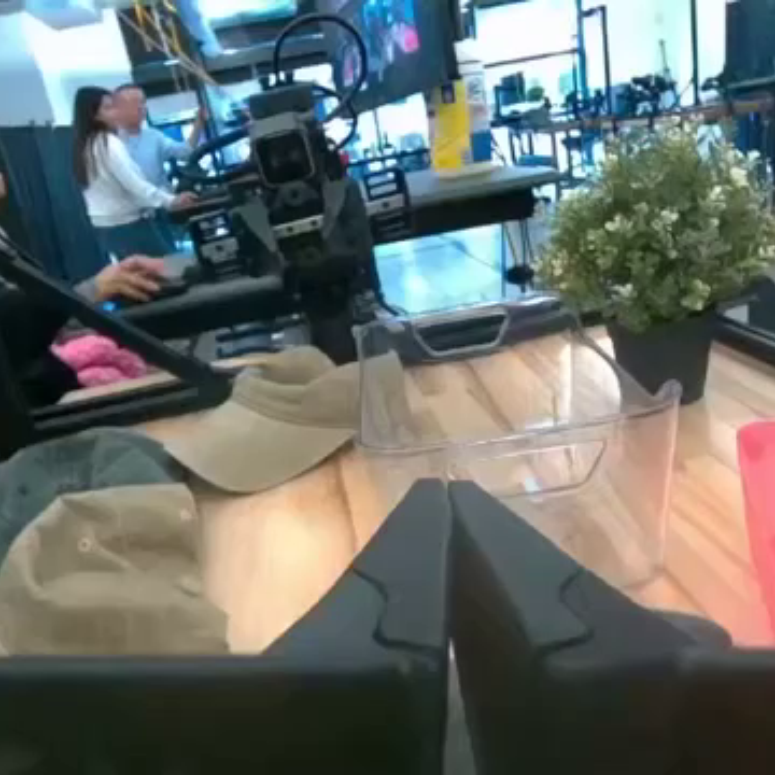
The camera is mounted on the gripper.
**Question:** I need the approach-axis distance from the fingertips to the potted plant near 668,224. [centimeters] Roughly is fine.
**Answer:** Approximately 39 centimeters.

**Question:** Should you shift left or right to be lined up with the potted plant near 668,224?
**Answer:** I'd say right.

